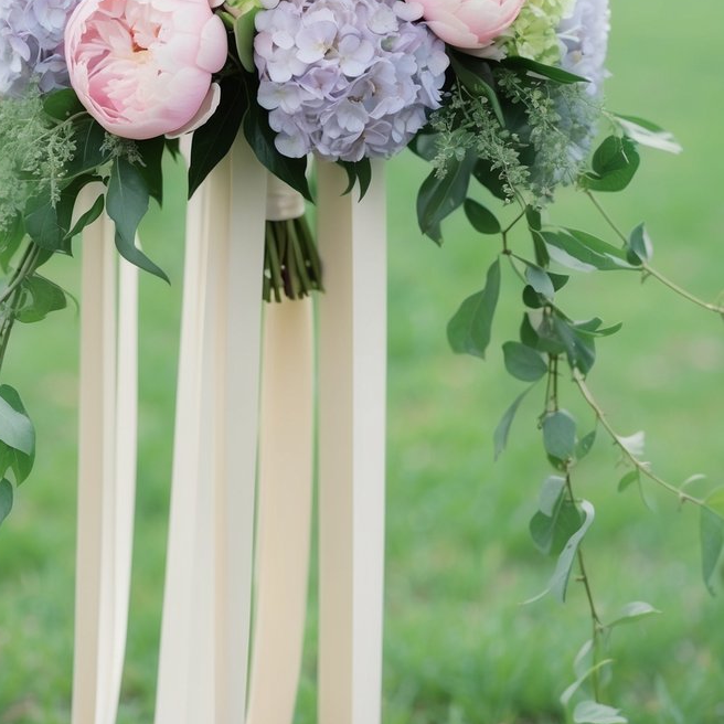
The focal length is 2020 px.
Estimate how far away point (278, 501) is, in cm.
150.9
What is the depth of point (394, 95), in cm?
118.7
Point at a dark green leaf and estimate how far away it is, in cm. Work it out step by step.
Pixel: (215, 134)
Endpoints: (188, 193), (240, 82)
Size in the image = sqrt((240 - 188)^2 + (193 - 82)^2) = 123 px
True size ≈ 7.5 cm
Distance from the camera = focal length * true size / size in the image = 2020 * 7.5 / 123 = 123.2 cm
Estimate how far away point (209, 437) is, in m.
1.372
